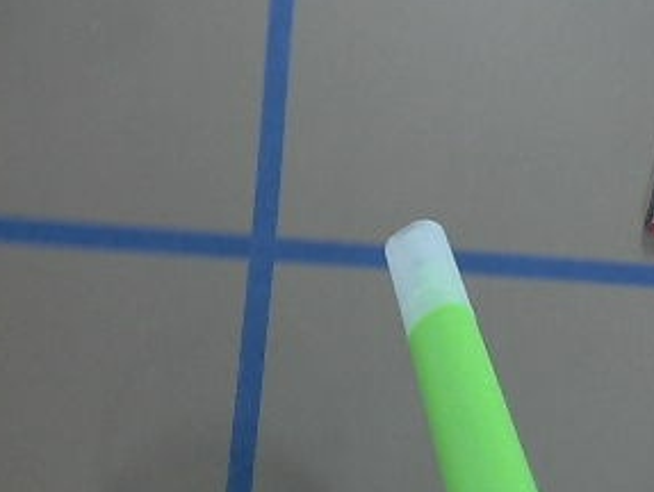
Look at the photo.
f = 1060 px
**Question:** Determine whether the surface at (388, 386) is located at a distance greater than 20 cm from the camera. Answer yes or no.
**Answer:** yes

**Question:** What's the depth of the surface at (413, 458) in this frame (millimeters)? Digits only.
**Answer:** 448

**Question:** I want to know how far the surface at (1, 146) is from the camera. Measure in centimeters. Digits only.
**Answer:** 43.3

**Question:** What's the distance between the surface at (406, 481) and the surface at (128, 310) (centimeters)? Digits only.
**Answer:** 13.2

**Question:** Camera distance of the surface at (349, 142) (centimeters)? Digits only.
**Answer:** 45.0

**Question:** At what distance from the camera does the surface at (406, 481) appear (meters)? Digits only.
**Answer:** 0.446

